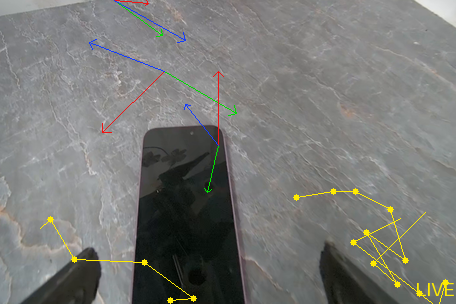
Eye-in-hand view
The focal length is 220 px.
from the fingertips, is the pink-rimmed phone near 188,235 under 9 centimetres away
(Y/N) Y
